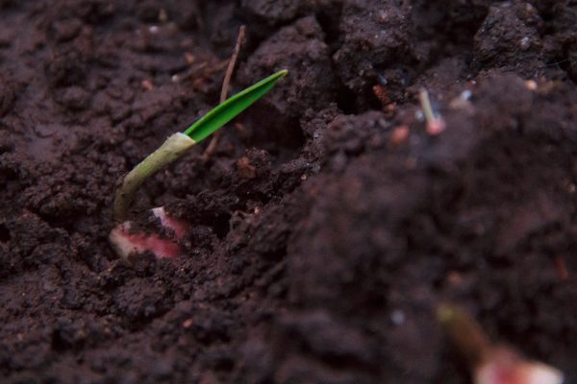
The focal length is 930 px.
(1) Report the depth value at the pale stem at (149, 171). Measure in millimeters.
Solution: Somewhere near 207 mm.
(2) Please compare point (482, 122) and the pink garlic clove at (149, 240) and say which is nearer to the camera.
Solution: Pretty sure it's point (482, 122).
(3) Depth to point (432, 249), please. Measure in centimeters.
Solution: Looks like 16.5 cm.
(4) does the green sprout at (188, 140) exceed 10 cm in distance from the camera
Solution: yep
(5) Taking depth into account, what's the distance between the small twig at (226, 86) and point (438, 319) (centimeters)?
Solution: It's about 9.2 cm.
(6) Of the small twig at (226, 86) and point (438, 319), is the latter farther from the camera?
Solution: nope
